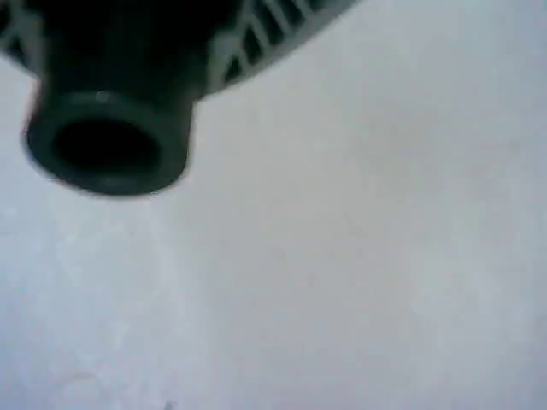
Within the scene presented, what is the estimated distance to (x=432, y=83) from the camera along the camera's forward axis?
192 mm

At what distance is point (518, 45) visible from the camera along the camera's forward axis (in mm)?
181

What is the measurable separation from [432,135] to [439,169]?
1.7 centimetres

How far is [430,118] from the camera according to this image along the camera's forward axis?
19.4 centimetres

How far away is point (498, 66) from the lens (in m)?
0.184

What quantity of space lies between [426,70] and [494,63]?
3.0cm

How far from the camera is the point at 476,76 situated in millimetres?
187

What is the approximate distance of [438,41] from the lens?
0.190 metres

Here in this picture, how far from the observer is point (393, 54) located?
19.6 cm

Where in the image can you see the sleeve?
(107, 141)

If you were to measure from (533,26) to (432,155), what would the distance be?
7.2cm

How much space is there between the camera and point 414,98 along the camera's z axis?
7.67 inches

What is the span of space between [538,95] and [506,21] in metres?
0.038

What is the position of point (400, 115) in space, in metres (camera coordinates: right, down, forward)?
(0.067, -0.042, 0.197)

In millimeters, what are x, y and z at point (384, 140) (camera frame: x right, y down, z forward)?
(60, -30, 200)
